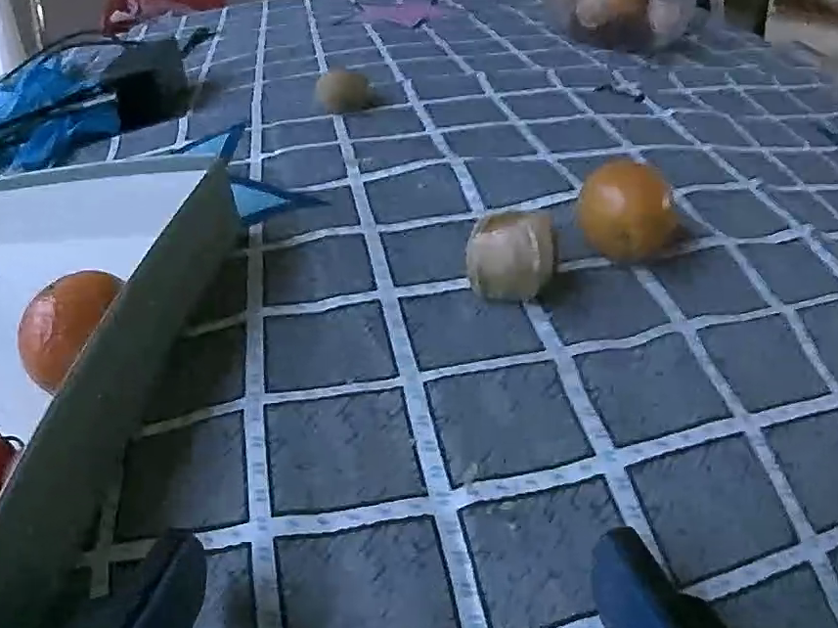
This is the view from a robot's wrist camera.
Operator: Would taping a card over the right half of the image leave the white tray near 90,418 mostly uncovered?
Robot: yes
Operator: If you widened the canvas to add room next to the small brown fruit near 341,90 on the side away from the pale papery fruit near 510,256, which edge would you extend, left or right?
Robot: left
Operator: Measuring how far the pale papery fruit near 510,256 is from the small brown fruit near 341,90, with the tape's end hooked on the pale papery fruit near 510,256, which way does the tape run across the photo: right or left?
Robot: left
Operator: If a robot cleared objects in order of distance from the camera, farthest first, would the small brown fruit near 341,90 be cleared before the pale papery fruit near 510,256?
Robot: yes
